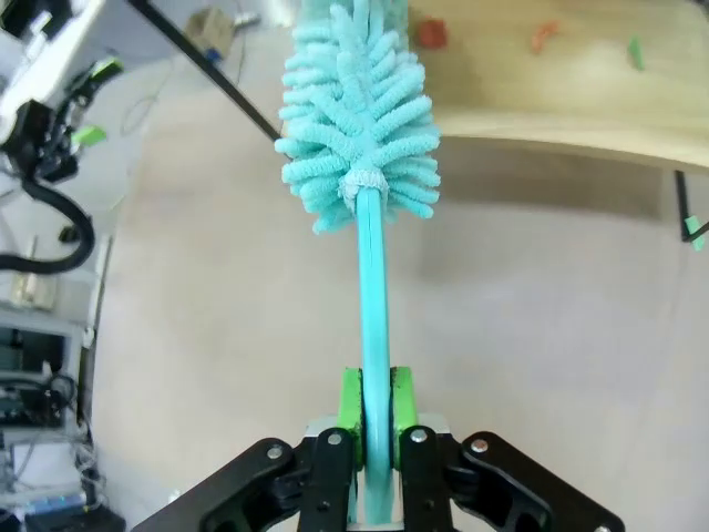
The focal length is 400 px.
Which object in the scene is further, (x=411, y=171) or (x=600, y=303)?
(x=600, y=303)

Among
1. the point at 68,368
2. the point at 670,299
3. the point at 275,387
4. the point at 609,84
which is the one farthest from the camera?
the point at 68,368

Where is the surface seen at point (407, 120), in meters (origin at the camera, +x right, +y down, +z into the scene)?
(0.025, -0.060, 0.147)

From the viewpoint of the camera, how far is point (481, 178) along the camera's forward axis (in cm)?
41.0

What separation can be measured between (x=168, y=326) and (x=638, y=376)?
59.5 centimetres

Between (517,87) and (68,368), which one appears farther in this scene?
(68,368)

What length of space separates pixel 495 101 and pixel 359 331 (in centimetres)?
27.4

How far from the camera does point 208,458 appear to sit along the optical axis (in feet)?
1.605

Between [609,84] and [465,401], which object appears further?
[465,401]

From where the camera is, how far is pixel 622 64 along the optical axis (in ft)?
0.692

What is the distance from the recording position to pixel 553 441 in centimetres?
33.0

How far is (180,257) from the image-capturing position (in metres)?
0.570

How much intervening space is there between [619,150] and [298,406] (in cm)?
40.6

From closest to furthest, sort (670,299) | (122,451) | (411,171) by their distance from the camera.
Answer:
(411,171) < (670,299) < (122,451)

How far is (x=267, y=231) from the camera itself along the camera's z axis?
20.13 inches

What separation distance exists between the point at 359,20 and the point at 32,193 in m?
0.460

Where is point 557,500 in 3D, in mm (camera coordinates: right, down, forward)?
(48, 50, 72)

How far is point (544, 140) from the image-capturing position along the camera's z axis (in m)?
0.233

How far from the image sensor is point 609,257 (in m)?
0.338

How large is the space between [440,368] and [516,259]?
13.4 centimetres

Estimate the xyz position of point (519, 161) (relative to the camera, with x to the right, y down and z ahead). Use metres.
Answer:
(0.190, -0.125, 0.396)

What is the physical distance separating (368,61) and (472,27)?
0.600ft

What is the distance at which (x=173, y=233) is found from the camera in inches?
23.10
